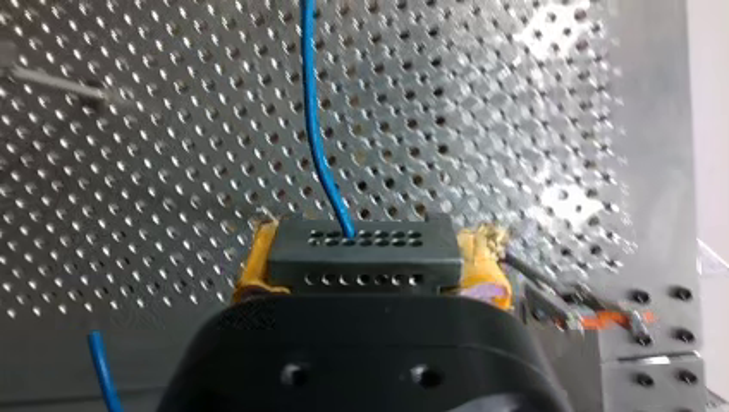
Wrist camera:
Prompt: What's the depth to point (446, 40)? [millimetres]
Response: 358mm

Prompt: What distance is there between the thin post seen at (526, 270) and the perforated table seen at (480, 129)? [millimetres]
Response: 105mm

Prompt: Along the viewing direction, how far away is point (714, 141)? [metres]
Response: 0.367m

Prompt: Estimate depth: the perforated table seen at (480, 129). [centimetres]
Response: 36.3cm

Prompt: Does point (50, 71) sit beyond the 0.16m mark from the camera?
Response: yes

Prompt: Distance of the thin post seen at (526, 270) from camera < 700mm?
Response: yes

